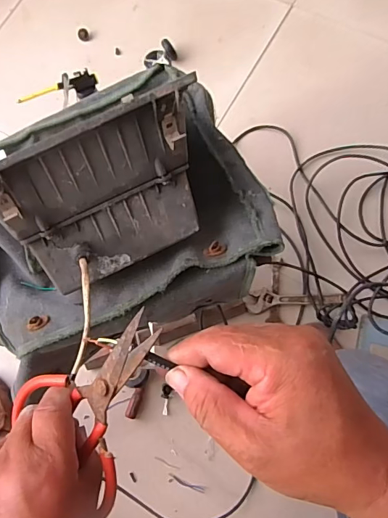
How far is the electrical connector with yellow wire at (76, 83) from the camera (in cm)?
81.6
